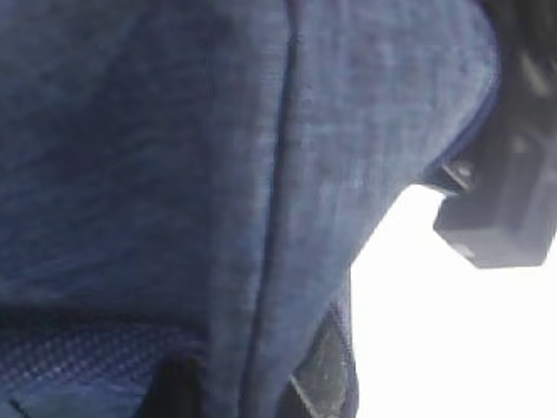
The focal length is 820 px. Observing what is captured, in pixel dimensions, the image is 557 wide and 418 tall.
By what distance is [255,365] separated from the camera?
3.93 inches

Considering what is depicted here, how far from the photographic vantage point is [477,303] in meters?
0.376

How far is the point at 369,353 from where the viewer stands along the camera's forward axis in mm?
357

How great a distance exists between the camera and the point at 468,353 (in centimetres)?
37.6

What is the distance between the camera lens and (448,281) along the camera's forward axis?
370mm

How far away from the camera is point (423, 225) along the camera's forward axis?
362 mm

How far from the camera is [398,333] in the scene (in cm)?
36.2
